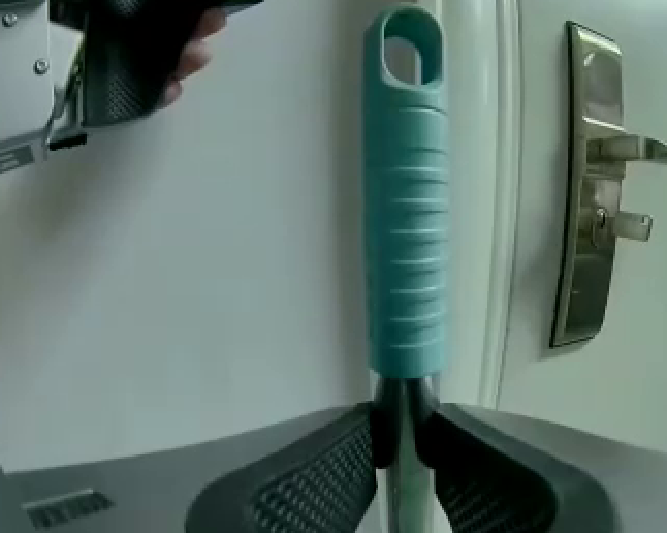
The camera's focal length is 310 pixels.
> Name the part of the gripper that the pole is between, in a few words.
the black textured finger pads
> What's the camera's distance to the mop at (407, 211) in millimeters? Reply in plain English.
I'd say 90 millimetres.
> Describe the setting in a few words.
indoors, beside a white door
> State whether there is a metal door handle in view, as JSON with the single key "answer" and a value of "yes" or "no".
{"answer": "yes"}
